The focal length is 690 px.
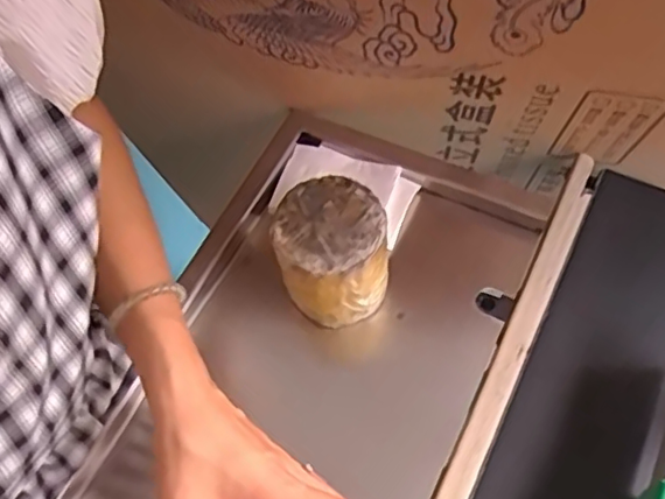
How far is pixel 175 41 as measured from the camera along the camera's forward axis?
63.4cm

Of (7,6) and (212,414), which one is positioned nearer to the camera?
(7,6)

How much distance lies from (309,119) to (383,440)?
0.358 metres

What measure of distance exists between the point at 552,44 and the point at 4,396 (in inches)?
15.48

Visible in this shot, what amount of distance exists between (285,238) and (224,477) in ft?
0.552

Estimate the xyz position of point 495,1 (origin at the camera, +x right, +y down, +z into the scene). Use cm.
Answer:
(10.0, -15.3, 42.4)

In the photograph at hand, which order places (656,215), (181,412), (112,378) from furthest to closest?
(656,215) → (112,378) → (181,412)

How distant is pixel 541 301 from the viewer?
0.562 metres

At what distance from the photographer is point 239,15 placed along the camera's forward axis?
48.7 cm

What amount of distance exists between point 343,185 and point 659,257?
0.905 feet

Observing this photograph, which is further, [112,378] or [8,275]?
[112,378]

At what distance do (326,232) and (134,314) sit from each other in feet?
0.472

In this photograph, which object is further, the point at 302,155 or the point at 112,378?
the point at 302,155

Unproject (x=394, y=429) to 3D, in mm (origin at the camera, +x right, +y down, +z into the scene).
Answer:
(68, 196, 749)

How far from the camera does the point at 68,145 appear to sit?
336mm

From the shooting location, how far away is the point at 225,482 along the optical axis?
387 millimetres

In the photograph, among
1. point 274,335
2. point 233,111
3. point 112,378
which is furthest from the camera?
point 274,335

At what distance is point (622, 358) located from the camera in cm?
52.8

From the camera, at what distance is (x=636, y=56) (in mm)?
471

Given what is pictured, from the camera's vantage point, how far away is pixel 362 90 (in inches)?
22.76

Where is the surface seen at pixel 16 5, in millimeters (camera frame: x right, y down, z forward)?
(-141, -109, 308)

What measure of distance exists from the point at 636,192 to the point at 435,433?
0.314m

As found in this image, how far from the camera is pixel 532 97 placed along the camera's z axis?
0.534 m
